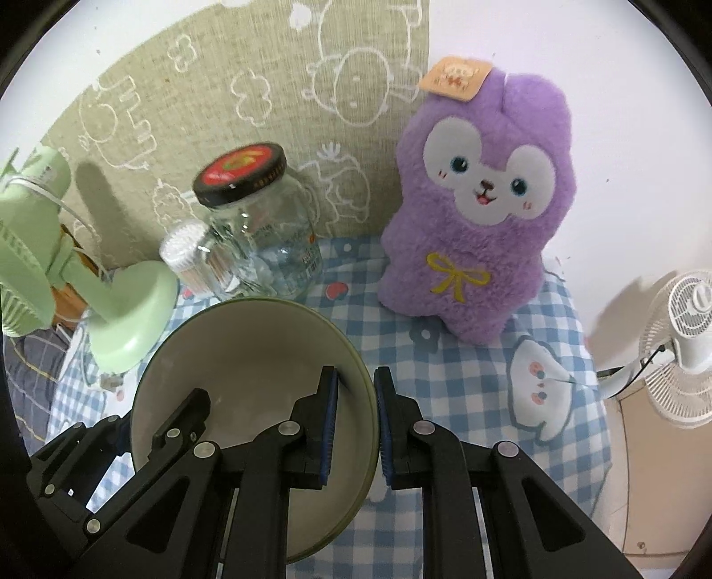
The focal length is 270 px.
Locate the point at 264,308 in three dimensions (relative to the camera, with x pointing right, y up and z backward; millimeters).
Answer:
(-45, -1, -134)

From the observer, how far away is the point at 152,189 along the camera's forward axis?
235mm

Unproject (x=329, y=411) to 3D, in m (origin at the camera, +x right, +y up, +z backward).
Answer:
(-0.008, -0.036, -0.088)

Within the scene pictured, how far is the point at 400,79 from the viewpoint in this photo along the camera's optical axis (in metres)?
0.158

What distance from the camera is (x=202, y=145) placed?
0.202m

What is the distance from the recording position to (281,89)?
0.166 meters

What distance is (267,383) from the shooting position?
15.2 centimetres

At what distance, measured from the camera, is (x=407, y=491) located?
0.161 metres

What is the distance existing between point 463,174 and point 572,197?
88 millimetres

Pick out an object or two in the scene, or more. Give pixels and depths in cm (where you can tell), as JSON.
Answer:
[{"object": "purple plush toy", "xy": [481, 214], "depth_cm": 15.0}, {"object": "white floor fan", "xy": [685, 339]}]

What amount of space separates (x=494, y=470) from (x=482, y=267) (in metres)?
0.135

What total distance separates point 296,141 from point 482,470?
25.8cm

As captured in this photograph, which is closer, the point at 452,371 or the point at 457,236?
the point at 457,236

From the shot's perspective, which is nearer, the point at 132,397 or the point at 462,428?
the point at 462,428

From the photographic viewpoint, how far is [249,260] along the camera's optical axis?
0.655 ft

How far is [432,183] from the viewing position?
16.0cm

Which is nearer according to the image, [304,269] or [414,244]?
[414,244]

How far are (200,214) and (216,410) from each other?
0.236 m
